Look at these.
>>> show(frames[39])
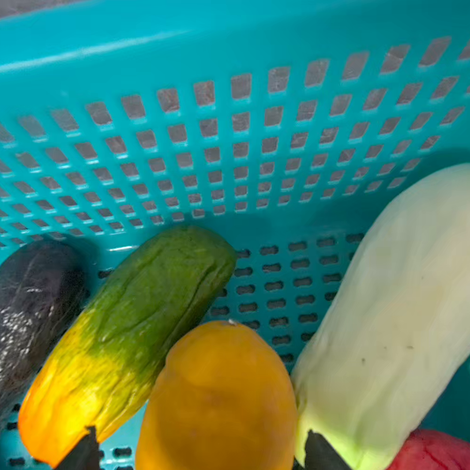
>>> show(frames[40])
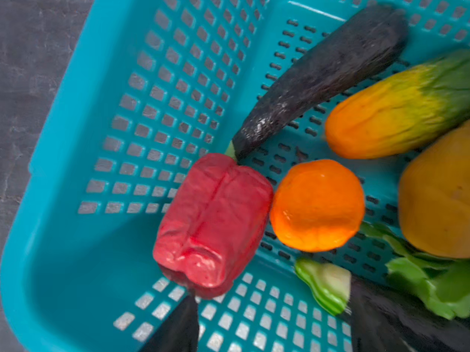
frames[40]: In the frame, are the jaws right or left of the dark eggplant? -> left
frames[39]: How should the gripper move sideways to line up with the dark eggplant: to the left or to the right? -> left
